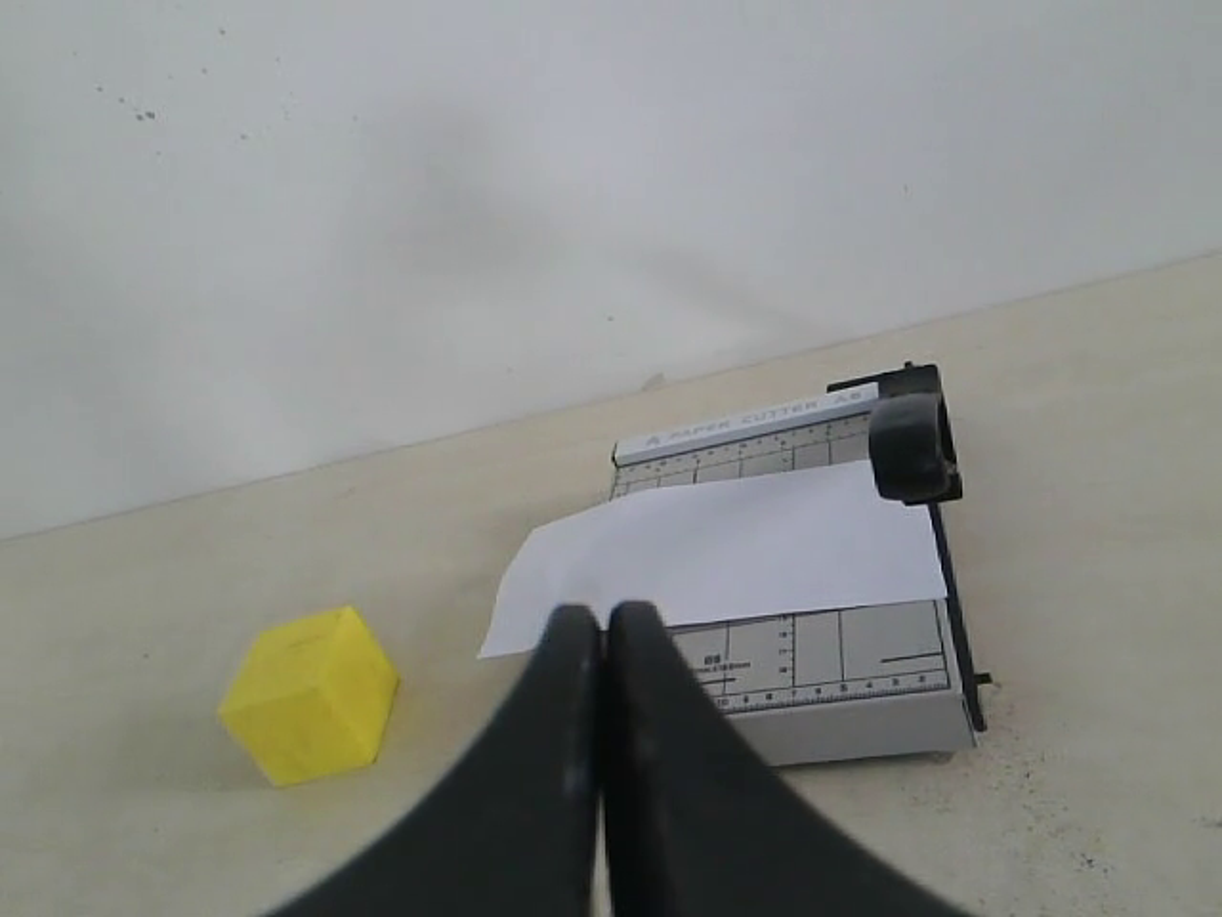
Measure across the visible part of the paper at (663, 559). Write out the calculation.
Physical span ≈ 23.1 cm
Edges: (503, 581), (931, 525)
Apparent span = sqrt((931 - 503)^2 + (581 - 525)^2) = 432 px
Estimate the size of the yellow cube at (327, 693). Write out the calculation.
Physical span ≈ 9.3 cm
Edges: (223, 725), (397, 672)
Apparent span = sqrt((397 - 223)^2 + (725 - 672)^2) = 182 px
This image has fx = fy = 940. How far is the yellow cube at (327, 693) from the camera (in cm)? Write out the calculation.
Depth = focal length * physical span / apparent span = 940 * 9.3 / 182 = 48.0 cm
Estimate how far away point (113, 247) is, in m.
0.763
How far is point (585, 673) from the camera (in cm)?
9.6
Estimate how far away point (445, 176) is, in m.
0.671
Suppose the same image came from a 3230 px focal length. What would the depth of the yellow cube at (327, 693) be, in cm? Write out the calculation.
Depth = focal length * physical span / apparent span = 3230 * 9.3 / 182 = 165.0 cm
